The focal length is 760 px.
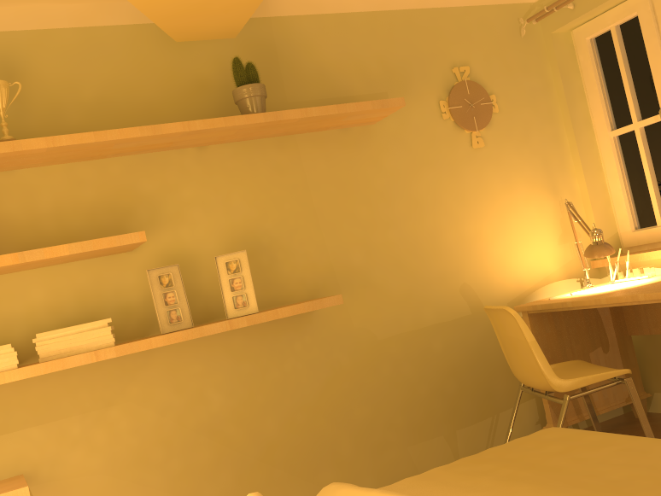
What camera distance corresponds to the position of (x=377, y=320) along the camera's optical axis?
11.7 feet

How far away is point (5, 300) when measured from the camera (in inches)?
113

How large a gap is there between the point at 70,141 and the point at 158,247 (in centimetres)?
60

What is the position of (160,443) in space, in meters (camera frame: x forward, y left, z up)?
(3.05, 0.69, -0.80)

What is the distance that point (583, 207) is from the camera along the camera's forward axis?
13.8ft

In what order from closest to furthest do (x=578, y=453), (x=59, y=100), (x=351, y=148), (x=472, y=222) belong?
1. (x=578, y=453)
2. (x=59, y=100)
3. (x=351, y=148)
4. (x=472, y=222)

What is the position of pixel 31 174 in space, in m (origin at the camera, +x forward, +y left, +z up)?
(2.97, 1.19, 0.29)

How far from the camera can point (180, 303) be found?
300 centimetres

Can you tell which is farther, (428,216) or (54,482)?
(428,216)

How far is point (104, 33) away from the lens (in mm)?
3179

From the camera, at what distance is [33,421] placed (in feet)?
9.37

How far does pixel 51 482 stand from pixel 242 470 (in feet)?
2.53

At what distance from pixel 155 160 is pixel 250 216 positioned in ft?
1.57

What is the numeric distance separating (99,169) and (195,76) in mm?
608

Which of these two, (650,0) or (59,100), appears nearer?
(59,100)

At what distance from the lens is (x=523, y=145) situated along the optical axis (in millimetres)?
4084

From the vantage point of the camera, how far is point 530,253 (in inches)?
158

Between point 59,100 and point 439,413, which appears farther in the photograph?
point 439,413

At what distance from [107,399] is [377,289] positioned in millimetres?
1329

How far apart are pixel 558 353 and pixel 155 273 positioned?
2.03 m

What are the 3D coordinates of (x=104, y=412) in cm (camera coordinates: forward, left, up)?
(297, 90, -66)

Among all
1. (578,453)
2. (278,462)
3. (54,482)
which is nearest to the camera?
(578,453)

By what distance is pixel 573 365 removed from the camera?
3456mm
